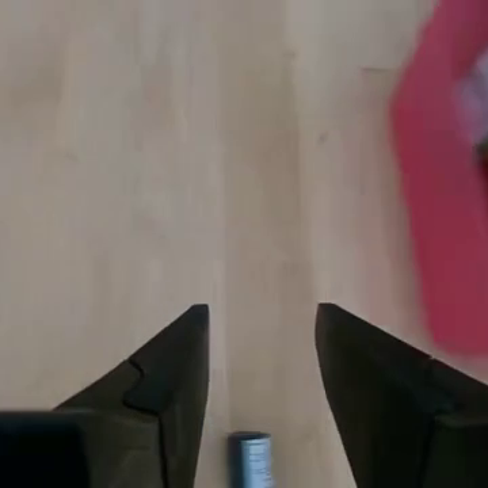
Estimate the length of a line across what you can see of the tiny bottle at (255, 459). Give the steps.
Physical size ~ 1.9 cm
Edge pixels: (228, 459), (270, 459)
Apparent size = 270 - 228 = 42 px
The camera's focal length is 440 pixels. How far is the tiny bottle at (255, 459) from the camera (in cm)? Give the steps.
Distance from the camera = focal length * physical size / apparent size = 440 * 1.9 / 42 = 19.9 cm
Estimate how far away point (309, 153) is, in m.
0.26
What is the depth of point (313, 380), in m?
0.21
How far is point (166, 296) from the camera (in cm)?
21.9
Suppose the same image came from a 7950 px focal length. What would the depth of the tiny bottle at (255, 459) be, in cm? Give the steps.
Distance from the camera = focal length * physical size / apparent size = 7950 * 1.9 / 42 = 359.6 cm
